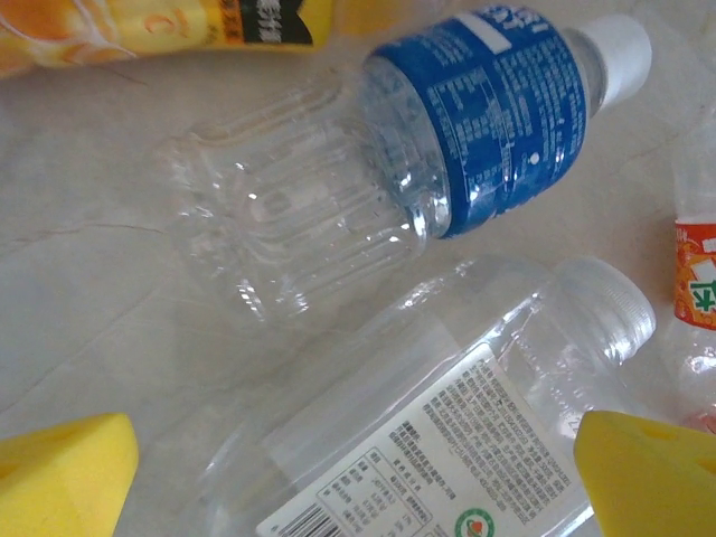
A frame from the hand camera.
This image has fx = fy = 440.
> Held up as a printed transparency and seen from its printed side, which side of the blue-labelled bottle located at column 314, row 192 would the white-labelled bottle located at column 443, row 414 be on, right or left?
right
> Taking image rows numbered from the top, is the row of the blue-labelled bottle located at column 314, row 192 minus the row of the white-labelled bottle located at column 443, row 414 negative or positive?
negative
> If the image is covered over from the top downward, is the blue-labelled bottle located at column 314, row 192 hidden before the white-labelled bottle located at column 443, row 414?
yes
